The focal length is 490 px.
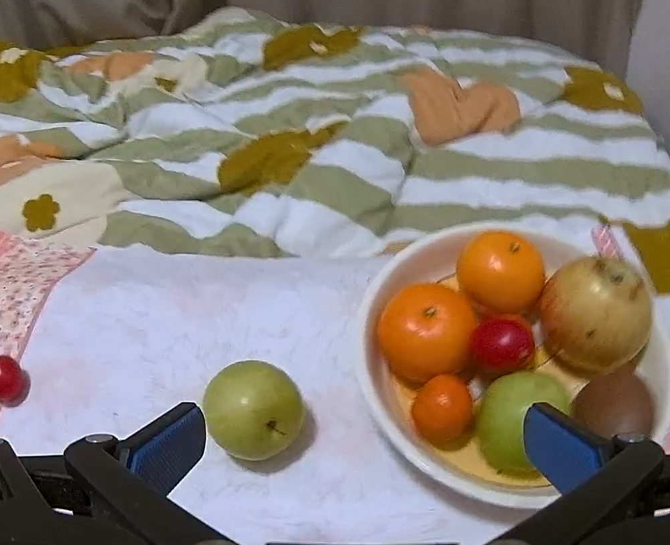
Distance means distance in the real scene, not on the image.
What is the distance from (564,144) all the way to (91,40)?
1.246 metres

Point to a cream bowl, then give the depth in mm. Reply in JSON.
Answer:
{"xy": [373, 373], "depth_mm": 274}

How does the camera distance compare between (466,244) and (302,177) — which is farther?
(302,177)

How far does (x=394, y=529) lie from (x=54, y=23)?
1.503 m

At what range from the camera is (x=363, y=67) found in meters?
0.974

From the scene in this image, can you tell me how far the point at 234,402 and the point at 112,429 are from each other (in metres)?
0.102

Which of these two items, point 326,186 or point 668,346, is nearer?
point 668,346

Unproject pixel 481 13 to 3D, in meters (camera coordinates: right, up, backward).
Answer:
(0.397, 0.722, -1.221)

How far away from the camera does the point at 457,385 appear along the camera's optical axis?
0.252 metres

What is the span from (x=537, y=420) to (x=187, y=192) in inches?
27.19

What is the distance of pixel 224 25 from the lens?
1.121 meters

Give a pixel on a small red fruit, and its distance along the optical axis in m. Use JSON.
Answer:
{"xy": [2, 378], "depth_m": 0.288}

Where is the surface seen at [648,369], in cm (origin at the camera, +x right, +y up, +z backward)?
(19.8, -6.0, -26.9)

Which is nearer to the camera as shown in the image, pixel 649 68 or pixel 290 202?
pixel 290 202

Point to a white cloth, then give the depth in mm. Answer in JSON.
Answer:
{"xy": [193, 318], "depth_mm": 341}

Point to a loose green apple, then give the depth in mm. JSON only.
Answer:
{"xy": [253, 409], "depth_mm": 245}

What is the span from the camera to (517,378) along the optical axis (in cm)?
24.3

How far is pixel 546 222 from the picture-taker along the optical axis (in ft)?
1.941

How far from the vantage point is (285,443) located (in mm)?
255

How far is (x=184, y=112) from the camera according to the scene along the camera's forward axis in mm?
843

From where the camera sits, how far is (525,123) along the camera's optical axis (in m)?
0.820
